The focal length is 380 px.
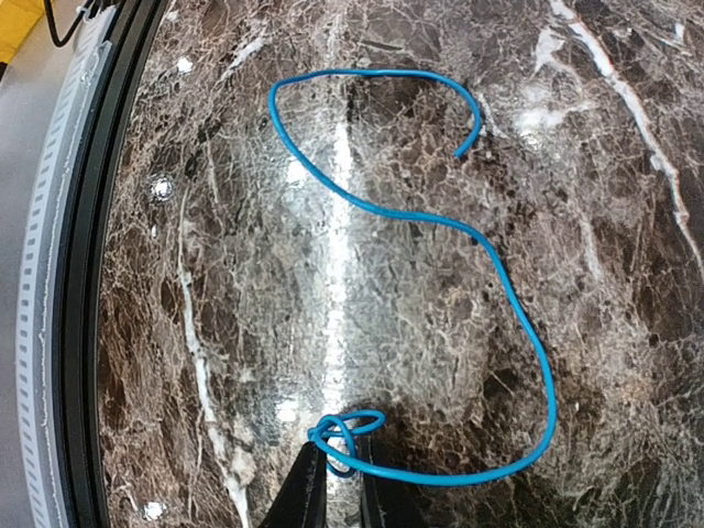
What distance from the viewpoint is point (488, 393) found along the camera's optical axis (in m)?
0.092

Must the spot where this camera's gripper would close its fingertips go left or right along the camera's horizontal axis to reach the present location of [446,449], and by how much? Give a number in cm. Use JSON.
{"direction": "right", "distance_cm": 2.9}

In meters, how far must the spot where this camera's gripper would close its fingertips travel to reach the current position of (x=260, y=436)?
0.037

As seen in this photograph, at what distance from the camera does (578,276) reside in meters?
0.087

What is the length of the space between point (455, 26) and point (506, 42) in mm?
19

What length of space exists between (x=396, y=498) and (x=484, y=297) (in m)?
0.057

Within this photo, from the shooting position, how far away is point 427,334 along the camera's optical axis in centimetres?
10.1

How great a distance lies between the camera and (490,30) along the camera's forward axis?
4.14 inches

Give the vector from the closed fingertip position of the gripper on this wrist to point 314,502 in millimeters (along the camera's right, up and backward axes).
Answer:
(-6, 4, 28)

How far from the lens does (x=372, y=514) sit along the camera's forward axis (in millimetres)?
62

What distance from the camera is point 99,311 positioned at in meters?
0.162

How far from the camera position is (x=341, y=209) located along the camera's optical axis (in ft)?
0.384

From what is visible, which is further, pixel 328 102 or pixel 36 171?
pixel 36 171

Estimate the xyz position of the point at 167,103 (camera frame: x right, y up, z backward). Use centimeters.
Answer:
(-8.7, 8.1, -16.4)

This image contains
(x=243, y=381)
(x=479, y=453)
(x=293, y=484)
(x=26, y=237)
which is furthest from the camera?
(x=26, y=237)

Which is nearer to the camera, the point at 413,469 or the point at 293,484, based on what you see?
the point at 293,484

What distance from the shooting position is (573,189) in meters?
0.090

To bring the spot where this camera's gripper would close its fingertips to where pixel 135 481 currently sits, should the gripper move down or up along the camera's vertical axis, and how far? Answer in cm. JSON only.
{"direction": "down", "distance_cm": 5.0}

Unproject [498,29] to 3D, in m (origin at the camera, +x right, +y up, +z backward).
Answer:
(0.054, 0.080, -0.104)

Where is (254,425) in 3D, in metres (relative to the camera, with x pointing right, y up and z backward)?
(-0.030, -0.055, -0.118)

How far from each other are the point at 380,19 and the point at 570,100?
76 millimetres

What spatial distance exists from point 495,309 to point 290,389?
0.219 feet

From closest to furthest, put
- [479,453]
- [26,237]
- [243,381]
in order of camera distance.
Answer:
[479,453], [243,381], [26,237]

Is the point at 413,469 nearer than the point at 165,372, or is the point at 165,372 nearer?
the point at 413,469

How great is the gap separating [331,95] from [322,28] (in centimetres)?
3.7

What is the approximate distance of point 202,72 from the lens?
0.156 metres

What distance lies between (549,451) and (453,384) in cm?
3.4
